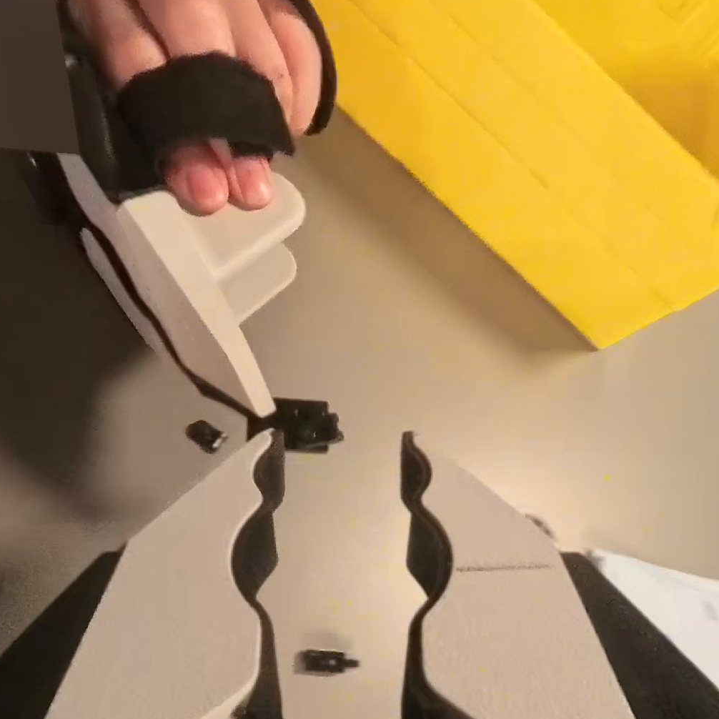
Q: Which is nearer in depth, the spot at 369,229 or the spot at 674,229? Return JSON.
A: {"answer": "spot at 674,229"}
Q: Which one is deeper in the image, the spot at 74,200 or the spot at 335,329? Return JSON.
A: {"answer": "spot at 335,329"}
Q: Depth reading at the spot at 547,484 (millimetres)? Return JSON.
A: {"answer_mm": 284}
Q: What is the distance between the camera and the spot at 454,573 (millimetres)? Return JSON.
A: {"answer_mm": 85}
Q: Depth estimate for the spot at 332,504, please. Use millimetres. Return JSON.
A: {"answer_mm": 238}
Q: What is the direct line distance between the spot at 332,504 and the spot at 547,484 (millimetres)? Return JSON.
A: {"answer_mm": 115}
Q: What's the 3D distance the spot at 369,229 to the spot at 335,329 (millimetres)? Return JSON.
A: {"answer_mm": 65}
